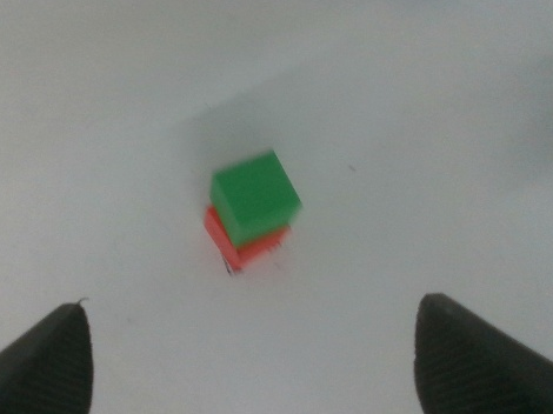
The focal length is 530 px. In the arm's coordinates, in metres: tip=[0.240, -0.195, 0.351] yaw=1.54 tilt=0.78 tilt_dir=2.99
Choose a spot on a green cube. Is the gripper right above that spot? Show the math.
Green cube: pixel (254, 195)
Where the gripper would land: (207, 398)
Error right in the picture ≈ 0.031 m
Error up in the picture ≈ 0.125 m
Picture right, in the arm's axes = (cos(yaw), sin(yaw)) = (cos(1.54), sin(1.54)) = (0.031, 1.000)
Picture up, in the arm's axes = (-sin(yaw), cos(yaw)) = (-1.000, 0.031)
Move = error right × picture right + error up × picture up = 0.031 × (0.031, 1.000) + 0.125 × (-1.000, 0.031) = (-0.124, 0.035) m
New position = tip + move = (0.240, -0.195) + (-0.124, 0.035) = (0.116, -0.160) m
Length of the move = √((-0.124)² + 0.035²) = 0.129 m
Lined up (within 0.02 m)? 0.129 ≥ 0.02, so no
